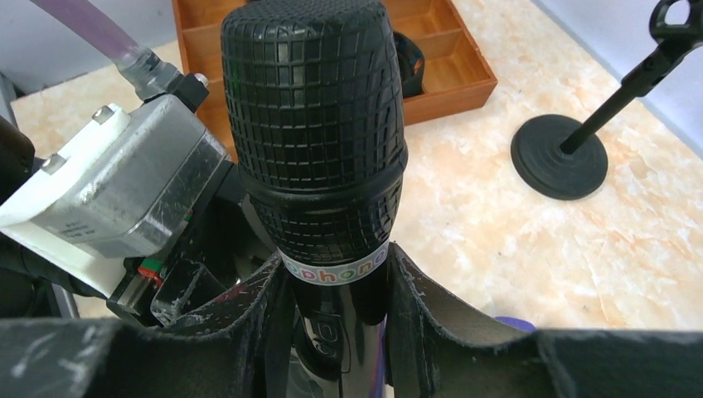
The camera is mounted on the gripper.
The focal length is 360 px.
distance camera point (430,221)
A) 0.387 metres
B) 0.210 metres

A

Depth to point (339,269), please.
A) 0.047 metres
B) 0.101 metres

B

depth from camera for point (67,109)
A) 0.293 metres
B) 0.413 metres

B

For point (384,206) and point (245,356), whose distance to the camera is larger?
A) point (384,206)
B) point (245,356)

A

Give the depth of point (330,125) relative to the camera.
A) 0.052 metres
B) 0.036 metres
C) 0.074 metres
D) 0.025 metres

C

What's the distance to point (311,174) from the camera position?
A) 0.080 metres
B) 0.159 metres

A

